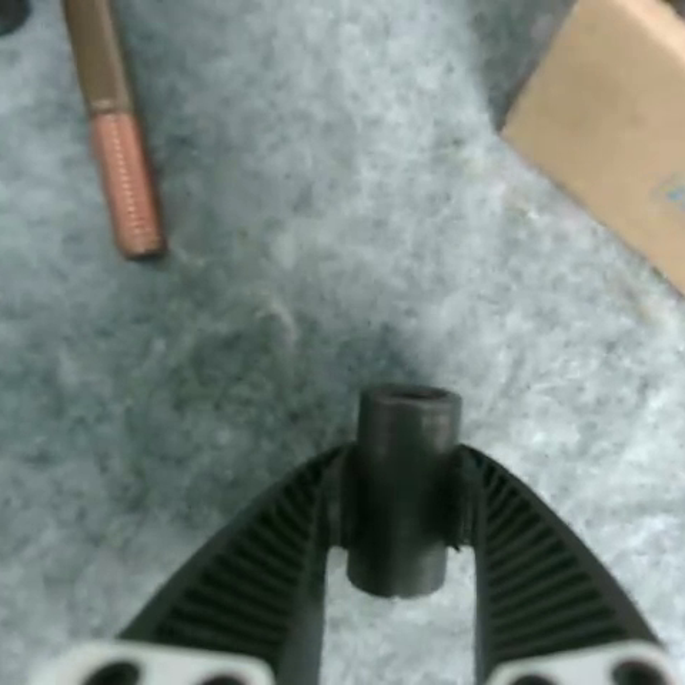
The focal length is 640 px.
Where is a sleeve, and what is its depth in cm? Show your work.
Position in the image: (408, 420)
Edges: (341, 490), (458, 490)
Apparent span = 458 - 341 = 117 px
True span ≈ 2.0 cm
Depth = focal length · true span / apparent span = 640 · 2.0 / 117 = 10.9 cm
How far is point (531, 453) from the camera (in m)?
0.136
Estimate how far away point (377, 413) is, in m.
0.108
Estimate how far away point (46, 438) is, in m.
0.119
